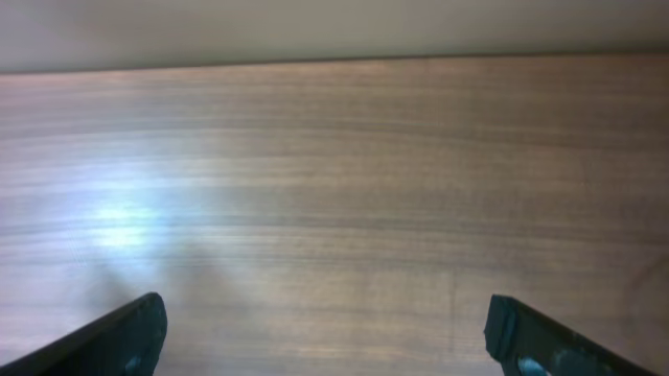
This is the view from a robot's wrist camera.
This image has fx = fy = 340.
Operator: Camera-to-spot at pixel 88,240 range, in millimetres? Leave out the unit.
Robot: 440
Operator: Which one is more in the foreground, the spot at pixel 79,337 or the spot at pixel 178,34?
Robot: spot at pixel 79,337
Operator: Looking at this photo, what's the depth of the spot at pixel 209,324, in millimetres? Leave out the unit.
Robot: 407
